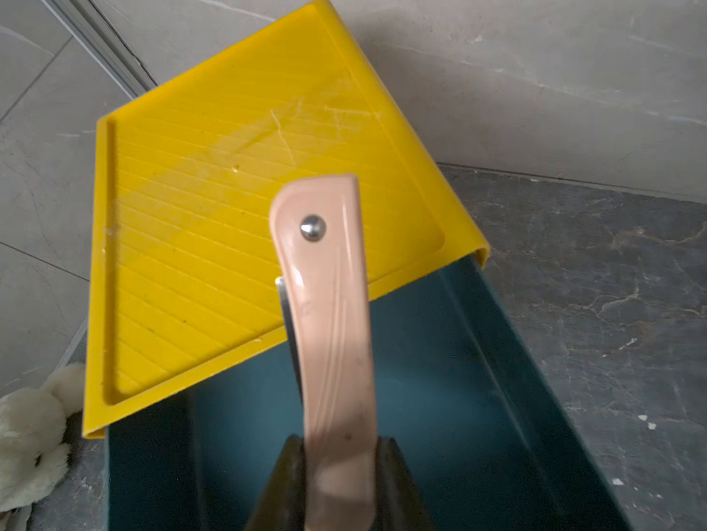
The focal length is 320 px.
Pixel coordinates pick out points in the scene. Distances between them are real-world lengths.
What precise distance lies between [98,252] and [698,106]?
1.476 feet

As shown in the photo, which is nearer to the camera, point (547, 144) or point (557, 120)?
point (557, 120)

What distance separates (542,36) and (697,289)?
0.25 metres

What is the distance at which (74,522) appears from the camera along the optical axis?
34.4cm

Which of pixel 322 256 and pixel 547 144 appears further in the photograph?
pixel 547 144

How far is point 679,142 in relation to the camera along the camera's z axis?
30.1cm

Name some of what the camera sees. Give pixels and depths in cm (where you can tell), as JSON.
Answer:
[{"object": "pink fruit knife", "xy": [332, 326], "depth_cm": 7.7}, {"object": "open drawer", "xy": [477, 376]}]

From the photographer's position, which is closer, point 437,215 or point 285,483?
point 285,483

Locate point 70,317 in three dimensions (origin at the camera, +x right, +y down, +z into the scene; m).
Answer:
(-0.444, 0.075, 0.495)

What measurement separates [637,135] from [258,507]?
406 millimetres

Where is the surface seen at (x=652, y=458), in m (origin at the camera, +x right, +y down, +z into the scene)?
(0.237, 0.143, 0.263)

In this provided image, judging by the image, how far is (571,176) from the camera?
1.212 feet

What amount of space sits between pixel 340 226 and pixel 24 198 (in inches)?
21.95

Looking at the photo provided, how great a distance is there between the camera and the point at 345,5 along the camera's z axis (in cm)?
30.3

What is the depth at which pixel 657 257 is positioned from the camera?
320 millimetres

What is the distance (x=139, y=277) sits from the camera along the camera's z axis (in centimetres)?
16.5

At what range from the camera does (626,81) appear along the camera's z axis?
27.6 centimetres

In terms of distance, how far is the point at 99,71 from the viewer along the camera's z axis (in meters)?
0.46
